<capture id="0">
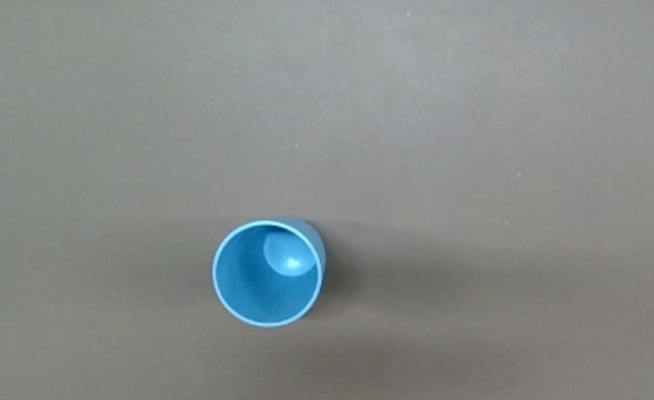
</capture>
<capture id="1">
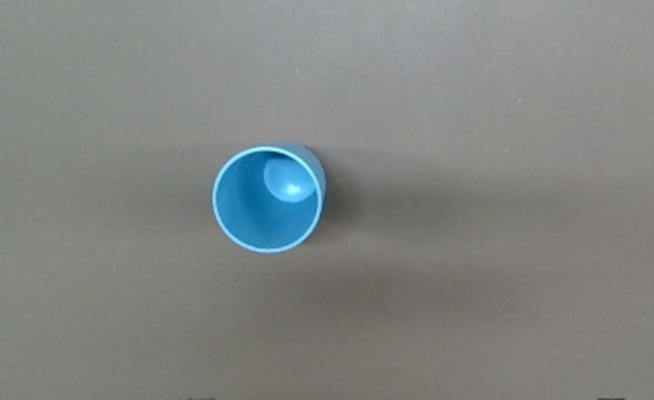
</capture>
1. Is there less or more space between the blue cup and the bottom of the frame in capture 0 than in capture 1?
less
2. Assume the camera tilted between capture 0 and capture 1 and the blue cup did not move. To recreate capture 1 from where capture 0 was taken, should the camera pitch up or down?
down
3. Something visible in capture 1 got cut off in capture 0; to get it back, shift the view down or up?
down
